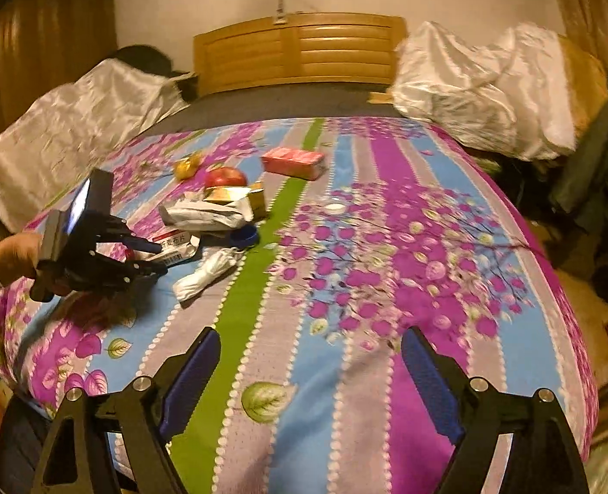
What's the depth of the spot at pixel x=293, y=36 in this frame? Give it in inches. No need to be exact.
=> 54 inches
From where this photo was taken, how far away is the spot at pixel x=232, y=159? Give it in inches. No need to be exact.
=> 25 inches
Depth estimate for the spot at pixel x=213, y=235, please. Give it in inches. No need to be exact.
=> 14 inches
